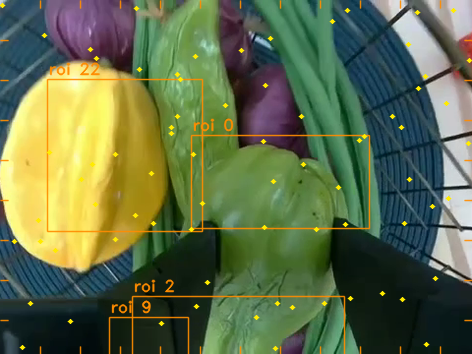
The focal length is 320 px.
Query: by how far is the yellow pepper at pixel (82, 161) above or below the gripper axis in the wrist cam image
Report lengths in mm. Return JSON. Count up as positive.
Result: {"up_mm": 17}
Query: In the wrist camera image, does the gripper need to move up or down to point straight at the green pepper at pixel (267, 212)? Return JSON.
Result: {"value": "up"}
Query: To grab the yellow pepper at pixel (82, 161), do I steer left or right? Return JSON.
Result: {"value": "left"}
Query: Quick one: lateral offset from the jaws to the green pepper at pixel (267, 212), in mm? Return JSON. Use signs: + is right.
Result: {"right_mm": -2}
